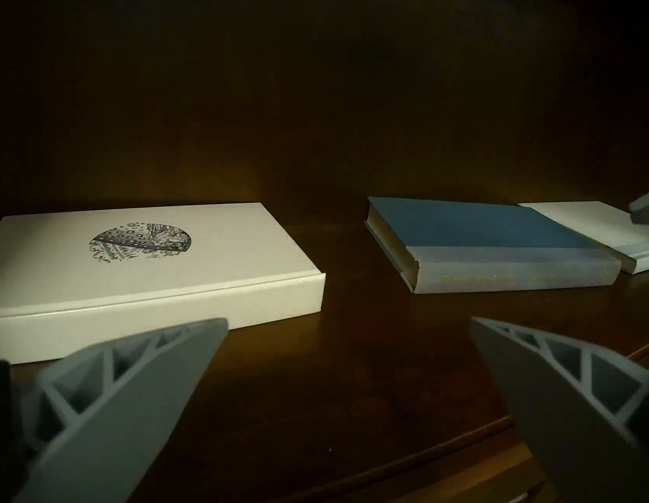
What distance is there between the surface at (607, 305) and the surface at (122, 383)?
(A) 201 mm
(B) 838 mm
(C) 1712 mm
(D) 410 mm
D

How far from the camera would you say the round speckled emblem near (142, 240) is?
(A) 504 mm
(B) 888 mm
(C) 286 mm
C

Out of the surface at (464, 469) and the surface at (607, 305), which is closer in?
(A) the surface at (607, 305)
(B) the surface at (464, 469)
B

Does the camera see the surface at (201, 279) from a shorter distance than the surface at (345, 152)?
(A) No
(B) Yes
B

In this picture, how far from the camera is the surface at (283, 71)?
(A) 344 mm
(B) 203 mm
(C) 120 mm
A

